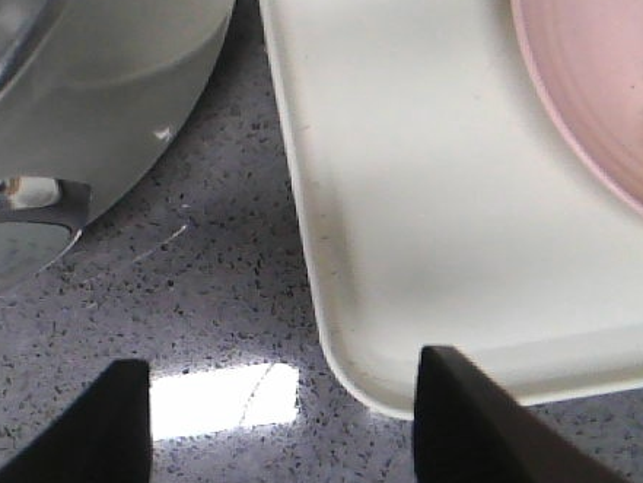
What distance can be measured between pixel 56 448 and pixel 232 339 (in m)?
0.177

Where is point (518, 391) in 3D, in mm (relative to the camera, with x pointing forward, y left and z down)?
(251, -66, 51)

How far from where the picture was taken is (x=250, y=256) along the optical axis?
0.261m

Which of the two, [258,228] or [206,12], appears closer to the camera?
[206,12]

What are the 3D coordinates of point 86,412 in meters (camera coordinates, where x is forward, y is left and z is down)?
(0.093, 0.030, 0.022)

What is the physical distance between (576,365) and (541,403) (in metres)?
0.021

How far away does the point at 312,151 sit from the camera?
0.258 m

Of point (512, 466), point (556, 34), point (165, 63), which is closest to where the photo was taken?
point (512, 466)

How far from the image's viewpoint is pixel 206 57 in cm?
22.4

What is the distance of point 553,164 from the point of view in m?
0.257

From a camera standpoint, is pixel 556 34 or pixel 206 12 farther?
pixel 556 34

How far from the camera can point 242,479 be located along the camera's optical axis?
10.29 inches

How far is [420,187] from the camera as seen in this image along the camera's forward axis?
10.16 inches

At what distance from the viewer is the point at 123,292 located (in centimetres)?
26.3

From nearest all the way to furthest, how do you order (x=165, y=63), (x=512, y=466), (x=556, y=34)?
(x=512, y=466)
(x=165, y=63)
(x=556, y=34)

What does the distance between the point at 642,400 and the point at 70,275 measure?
8.13 inches

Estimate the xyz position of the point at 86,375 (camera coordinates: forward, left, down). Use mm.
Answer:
(263, 86, 49)

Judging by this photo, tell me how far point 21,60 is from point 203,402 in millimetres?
158

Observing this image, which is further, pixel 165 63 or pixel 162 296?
pixel 162 296

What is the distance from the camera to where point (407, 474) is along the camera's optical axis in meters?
0.260

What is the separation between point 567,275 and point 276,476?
0.408ft

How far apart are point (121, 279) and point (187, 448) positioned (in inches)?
2.59

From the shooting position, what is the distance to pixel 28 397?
0.264 metres
